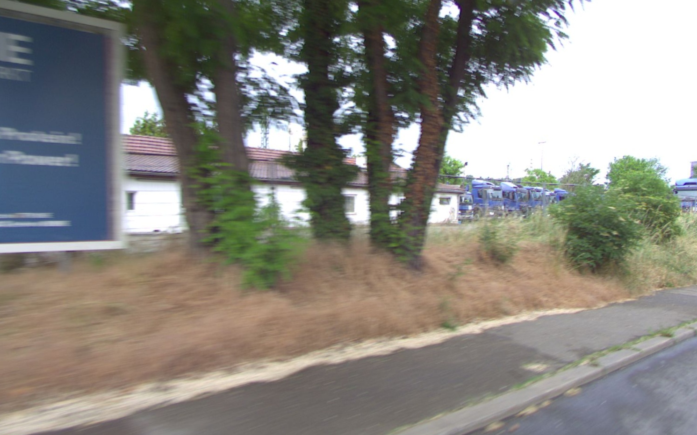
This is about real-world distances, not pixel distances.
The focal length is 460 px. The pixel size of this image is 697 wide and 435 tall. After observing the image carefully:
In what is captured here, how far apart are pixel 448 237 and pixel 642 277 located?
4.62 m

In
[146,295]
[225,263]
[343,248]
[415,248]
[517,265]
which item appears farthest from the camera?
[517,265]

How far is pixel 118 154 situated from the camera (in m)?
6.04

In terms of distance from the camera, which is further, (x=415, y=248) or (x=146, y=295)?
(x=415, y=248)

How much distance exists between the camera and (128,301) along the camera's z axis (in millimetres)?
4651

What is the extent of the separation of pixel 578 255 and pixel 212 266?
8717 millimetres

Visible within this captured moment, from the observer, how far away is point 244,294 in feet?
17.1

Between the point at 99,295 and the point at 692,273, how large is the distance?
609 inches

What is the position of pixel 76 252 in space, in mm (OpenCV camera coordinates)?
(-3980, 499, 6762)

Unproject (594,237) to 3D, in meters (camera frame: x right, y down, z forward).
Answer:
(5.77, 0.46, 10.92)

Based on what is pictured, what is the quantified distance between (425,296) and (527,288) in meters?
2.90

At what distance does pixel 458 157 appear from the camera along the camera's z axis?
45.0 metres

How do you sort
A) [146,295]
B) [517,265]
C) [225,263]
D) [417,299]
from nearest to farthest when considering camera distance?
[146,295], [225,263], [417,299], [517,265]

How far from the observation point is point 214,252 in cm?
571

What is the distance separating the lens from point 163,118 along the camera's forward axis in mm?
5599

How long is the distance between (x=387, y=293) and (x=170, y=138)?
3.45m

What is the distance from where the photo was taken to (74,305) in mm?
4398

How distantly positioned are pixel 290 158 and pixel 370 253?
6.66 ft

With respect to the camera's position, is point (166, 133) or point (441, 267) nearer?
point (166, 133)

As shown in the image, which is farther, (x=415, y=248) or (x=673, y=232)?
(x=673, y=232)

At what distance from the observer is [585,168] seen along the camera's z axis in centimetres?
6461

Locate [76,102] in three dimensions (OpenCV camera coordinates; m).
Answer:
(-3.37, -1.38, 5.77)

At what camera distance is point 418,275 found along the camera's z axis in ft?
24.3
